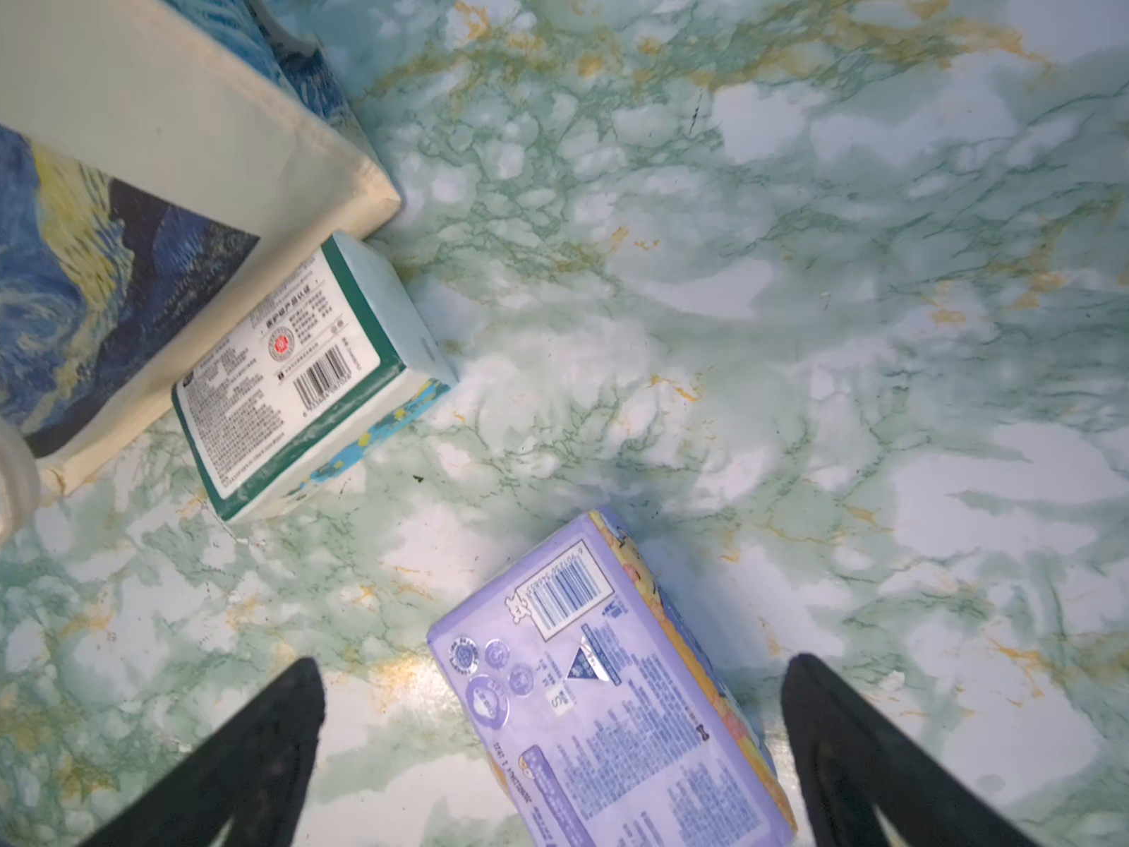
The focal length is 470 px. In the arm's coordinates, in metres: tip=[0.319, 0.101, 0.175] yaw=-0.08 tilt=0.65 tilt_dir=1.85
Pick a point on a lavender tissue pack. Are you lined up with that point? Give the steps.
Lavender tissue pack: at (620, 742)
Where the gripper would land if lowered straight down: (608, 581)
Offset right in the picture ≈ 0.004 m
Offset up in the picture ≈ -0.060 m
Picture right, in the arm's axes = (cos(yaw), sin(yaw)) = (cos(-0.08), sin(-0.08)) = (0.997, -0.080)
Picture up, in the arm's axes = (-sin(yaw), cos(yaw)) = (0.080, 0.997)
Move = offset right × picture right + offset up × picture up = 0.004 × (0.997, -0.080) + (-0.060) × (0.080, 0.997) = (-0.001, -0.060) m
New position = tip + move = (0.319, 0.101) + (-0.001, -0.060) = (0.318, 0.041) m
Distance to move = √((-0.001)² + (-0.060)²) = 0.060 m
Lined up (within 0.02 m)? 0.060 ≥ 0.02, so no
